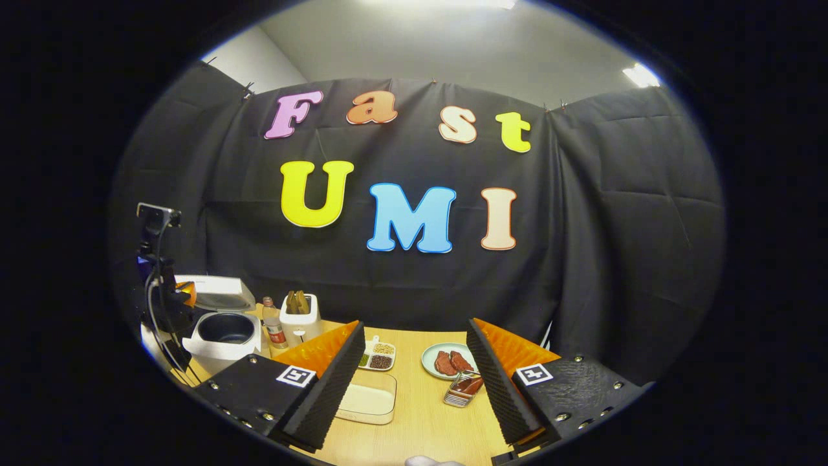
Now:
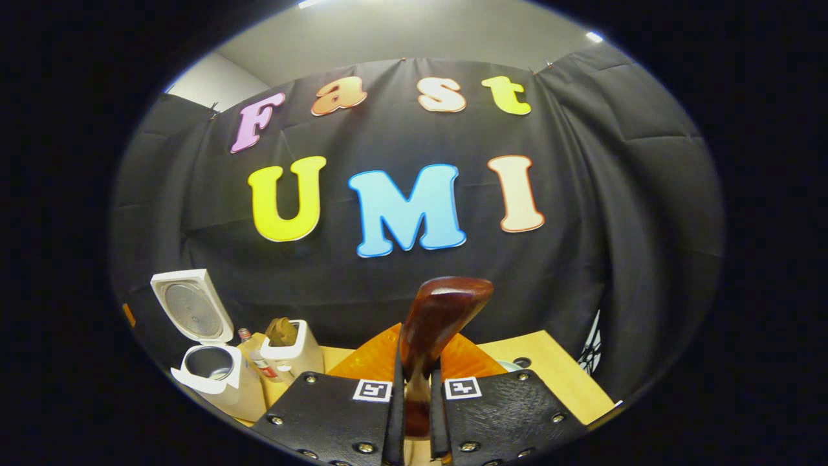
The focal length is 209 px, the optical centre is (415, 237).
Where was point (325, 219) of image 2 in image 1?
[344, 214]
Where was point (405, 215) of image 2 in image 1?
[409, 223]
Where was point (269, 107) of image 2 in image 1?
[307, 103]
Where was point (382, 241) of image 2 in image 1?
[388, 239]
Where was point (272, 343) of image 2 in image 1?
[288, 311]
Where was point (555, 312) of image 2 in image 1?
[513, 318]
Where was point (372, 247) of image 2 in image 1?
[379, 243]
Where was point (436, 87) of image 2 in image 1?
[456, 117]
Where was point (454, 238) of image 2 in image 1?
[443, 246]
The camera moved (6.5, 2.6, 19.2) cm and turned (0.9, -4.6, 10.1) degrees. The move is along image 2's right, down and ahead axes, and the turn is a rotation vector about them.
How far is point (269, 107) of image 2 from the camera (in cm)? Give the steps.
Same point in image 1: (307, 103)
Lens distortion: too large to triangulate
Depth by eye: about 59.0 cm
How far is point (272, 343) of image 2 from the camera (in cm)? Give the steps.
Same point in image 1: (288, 311)
Lens distortion: too large to triangulate
Depth by eye: about 37.6 cm
